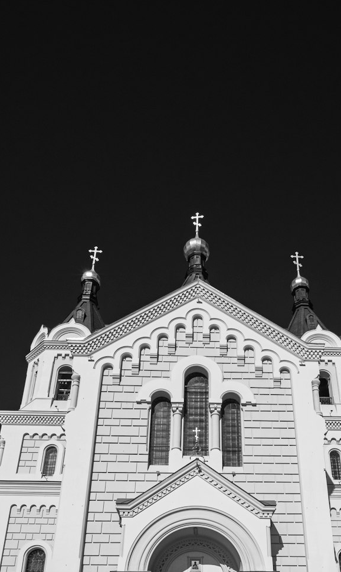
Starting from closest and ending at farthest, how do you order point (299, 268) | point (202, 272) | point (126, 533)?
1. point (126, 533)
2. point (202, 272)
3. point (299, 268)

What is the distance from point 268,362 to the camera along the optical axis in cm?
2349

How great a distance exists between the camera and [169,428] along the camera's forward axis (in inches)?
866

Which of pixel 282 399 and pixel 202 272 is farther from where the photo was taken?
pixel 202 272

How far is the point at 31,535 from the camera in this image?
2511 centimetres

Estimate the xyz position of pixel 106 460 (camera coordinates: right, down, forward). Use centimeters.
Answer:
(-232, 638, 2092)

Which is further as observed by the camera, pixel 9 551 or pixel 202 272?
pixel 202 272

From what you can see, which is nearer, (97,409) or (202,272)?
(97,409)

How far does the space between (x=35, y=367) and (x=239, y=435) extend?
15.0m

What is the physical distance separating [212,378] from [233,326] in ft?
8.63

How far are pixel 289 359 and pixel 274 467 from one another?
4.60 meters

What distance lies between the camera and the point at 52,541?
25.1m

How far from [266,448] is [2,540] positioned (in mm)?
12504

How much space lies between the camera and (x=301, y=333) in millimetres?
36159

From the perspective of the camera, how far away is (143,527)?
59.8 ft

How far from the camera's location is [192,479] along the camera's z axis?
62.4ft

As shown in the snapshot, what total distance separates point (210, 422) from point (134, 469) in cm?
336

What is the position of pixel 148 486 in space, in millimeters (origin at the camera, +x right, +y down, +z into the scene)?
(-787, 7148, 20319)

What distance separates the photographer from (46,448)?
28.1 m

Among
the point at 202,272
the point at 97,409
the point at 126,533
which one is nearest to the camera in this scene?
the point at 126,533

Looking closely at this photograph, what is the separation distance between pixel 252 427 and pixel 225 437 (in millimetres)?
1101

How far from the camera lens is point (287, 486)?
20497 mm

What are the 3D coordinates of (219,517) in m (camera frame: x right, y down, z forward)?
(1.57, 7.49, 18.34)
